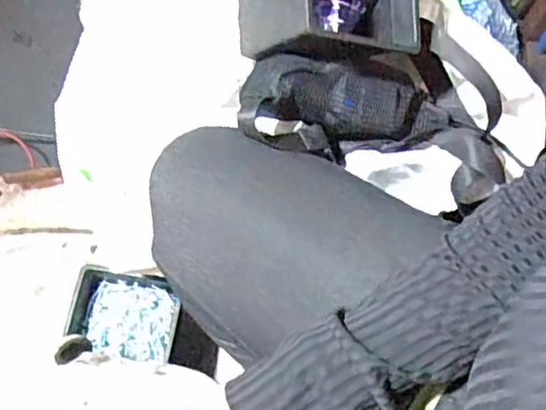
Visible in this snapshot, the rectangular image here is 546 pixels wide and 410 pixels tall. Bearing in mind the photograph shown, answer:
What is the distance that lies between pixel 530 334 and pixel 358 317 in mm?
159

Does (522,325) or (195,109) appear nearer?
(522,325)

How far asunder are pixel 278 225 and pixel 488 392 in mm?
279

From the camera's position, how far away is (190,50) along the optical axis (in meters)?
0.783

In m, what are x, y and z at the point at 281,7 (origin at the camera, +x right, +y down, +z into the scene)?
(0.007, -0.172, 0.556)

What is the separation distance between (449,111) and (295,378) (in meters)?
0.362

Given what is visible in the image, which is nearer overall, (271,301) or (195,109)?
(271,301)

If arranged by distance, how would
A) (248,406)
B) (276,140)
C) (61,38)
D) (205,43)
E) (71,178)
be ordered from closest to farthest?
(248,406) < (276,140) < (205,43) < (71,178) < (61,38)

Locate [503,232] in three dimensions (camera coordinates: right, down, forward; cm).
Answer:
(14.0, 1.7, 38.8)

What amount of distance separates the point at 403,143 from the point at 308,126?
94 mm

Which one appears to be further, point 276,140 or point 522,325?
point 276,140

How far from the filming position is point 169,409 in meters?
0.600

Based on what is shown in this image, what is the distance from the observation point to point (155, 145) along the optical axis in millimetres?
875

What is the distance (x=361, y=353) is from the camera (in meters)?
0.381

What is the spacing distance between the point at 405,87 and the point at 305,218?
0.608 ft

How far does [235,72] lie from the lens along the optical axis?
800mm

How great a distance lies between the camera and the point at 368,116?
1.917 ft

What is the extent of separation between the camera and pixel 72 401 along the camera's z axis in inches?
23.53

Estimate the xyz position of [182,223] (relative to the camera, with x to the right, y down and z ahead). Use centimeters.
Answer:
(-7.6, 1.5, 53.8)

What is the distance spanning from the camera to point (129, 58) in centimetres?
79.5

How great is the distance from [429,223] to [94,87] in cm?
48.7

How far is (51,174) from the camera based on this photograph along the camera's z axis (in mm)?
919

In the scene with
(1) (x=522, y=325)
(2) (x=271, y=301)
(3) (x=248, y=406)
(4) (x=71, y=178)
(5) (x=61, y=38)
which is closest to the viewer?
(1) (x=522, y=325)
